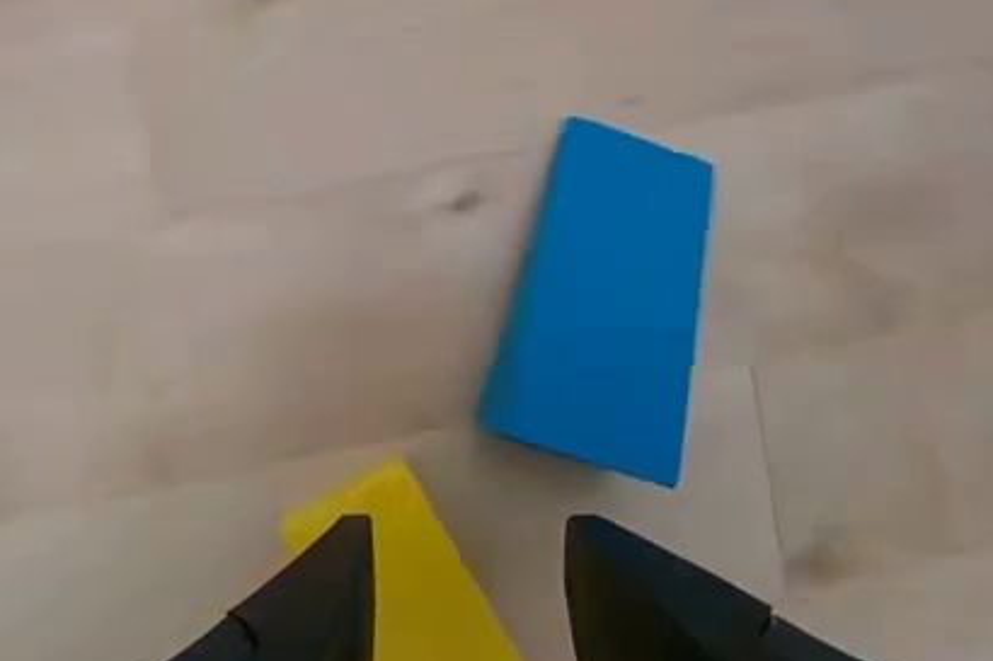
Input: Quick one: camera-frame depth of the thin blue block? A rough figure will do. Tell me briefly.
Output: 129 mm, roughly.
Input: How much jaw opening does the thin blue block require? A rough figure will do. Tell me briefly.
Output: About 30 mm.
